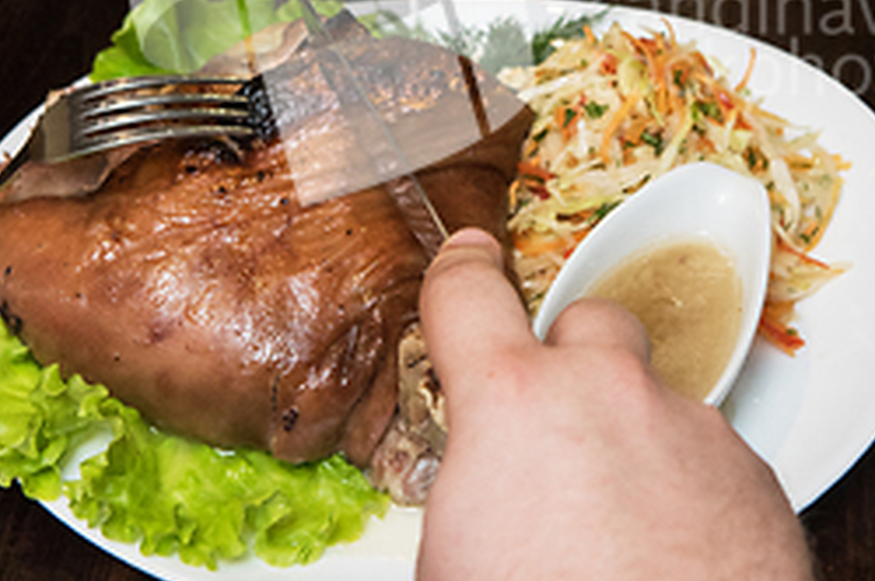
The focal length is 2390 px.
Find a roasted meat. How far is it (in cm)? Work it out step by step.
Pixel: (260, 264)
Opposite edges: (29, 341), (512, 173)
Size in the image = √((512 − 29)² + (341 − 173)²) = 511 px
Physical size ≈ 17.1 cm
Distance = focal length × physical size / size in the image = 2390 × 17.1 / 511 = 80.0 cm
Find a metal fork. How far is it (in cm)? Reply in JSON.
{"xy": [138, 120], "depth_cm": 80.7}
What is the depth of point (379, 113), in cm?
83.1
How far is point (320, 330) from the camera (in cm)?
78.6
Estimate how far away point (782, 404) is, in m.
0.802
